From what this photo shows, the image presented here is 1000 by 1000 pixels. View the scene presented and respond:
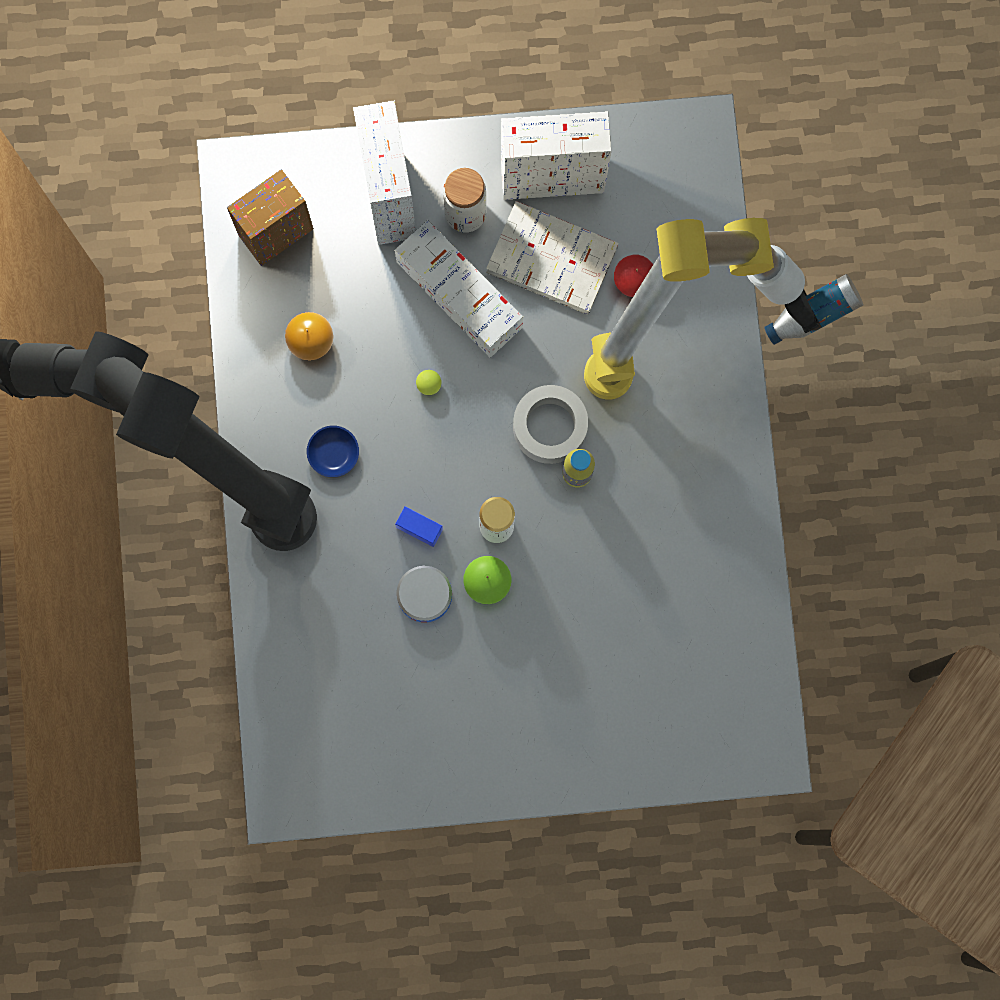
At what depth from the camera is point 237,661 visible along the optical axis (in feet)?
10.718

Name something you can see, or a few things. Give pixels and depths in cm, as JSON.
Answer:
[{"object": "box", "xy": [555, 155], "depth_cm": 317.7}, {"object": "jar", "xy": [464, 200], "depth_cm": 323.4}]

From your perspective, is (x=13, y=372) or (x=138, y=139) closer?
(x=13, y=372)

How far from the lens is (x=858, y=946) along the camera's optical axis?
3987 millimetres

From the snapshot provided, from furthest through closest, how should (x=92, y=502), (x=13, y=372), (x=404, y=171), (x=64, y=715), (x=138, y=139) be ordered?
(x=138, y=139), (x=92, y=502), (x=64, y=715), (x=404, y=171), (x=13, y=372)

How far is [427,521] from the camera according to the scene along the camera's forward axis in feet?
10.699

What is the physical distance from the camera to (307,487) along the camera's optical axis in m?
3.165

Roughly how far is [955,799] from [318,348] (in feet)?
4.316

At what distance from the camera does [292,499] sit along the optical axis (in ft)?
10.329

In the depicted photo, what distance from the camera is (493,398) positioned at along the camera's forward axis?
10.935ft

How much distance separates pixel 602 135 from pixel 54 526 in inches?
42.86

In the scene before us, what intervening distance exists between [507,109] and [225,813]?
149.0cm

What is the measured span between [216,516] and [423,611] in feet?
3.192

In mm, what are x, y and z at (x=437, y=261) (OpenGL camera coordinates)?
(-97, 370, -3290)

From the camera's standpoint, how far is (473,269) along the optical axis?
129.45 inches

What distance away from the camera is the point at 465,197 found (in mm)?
3235

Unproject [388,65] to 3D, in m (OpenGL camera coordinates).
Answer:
(-0.223, 0.870, -4.249)
